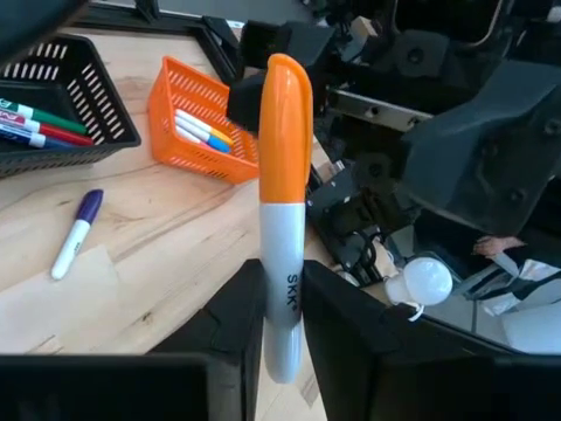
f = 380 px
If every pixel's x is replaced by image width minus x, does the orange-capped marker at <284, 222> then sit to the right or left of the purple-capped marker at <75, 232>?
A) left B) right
A) left
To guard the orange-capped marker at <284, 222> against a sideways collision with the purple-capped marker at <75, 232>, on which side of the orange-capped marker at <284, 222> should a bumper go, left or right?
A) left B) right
A) left
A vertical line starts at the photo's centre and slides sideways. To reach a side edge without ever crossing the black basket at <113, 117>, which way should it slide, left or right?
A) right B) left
A) right
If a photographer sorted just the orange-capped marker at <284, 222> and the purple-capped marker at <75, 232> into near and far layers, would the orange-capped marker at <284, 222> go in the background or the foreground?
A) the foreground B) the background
A) the foreground
